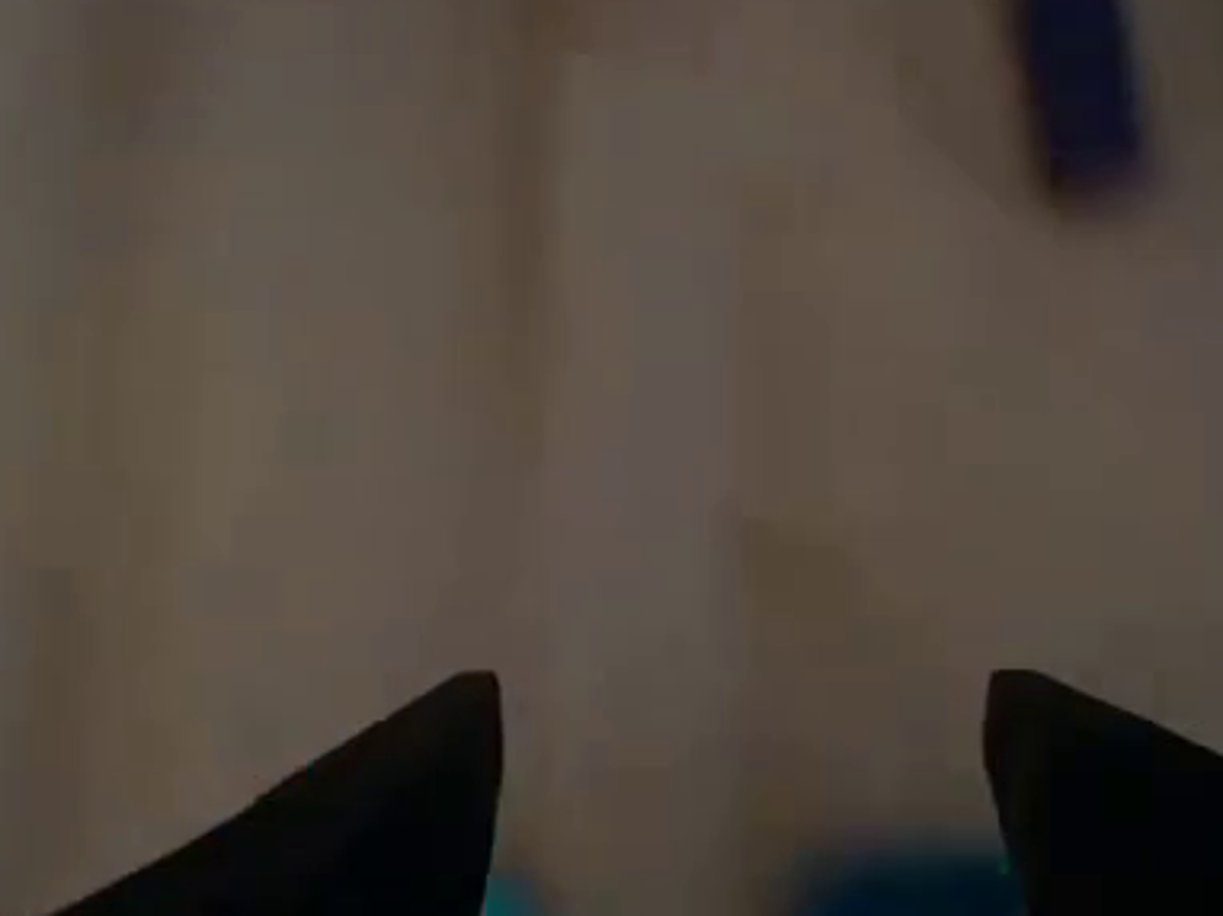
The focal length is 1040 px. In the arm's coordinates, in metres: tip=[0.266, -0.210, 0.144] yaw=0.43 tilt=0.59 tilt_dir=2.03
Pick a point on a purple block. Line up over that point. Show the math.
Purple block: at (1080, 68)
Spot straight below the gripper: (702, 761)
Gap right in the picture ≈ 0.098 m
Gap up in the picture ≈ 0.173 m
Picture right, in the arm's axes = (cos(yaw), sin(yaw)) = (cos(0.43), sin(0.43)) = (0.909, 0.417)
Picture up, in the arm's axes = (-sin(yaw), cos(yaw)) = (-0.417, 0.909)
Move = gap right · picture right + gap up · picture up = 0.098 · (0.909, 0.417) + 0.173 · (-0.417, 0.909) = (0.017, 0.198) m
New position = tip + move = (0.266, -0.210) + (0.017, 0.198) = (0.283, -0.012) m
Length of the move = √(0.017² + 0.198²) = 0.199 m
Lined up already (within 0.02 m)? 0.199 ≥ 0.02, so no
